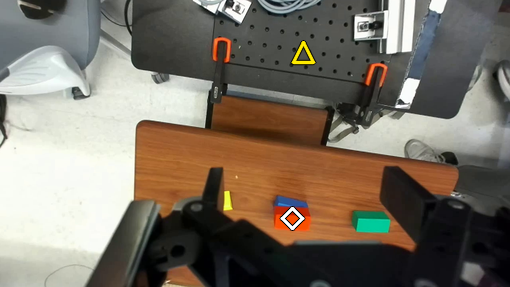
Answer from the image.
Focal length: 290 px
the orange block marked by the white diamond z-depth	521 mm.
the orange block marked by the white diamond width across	39 mm.
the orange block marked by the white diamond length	67 mm.
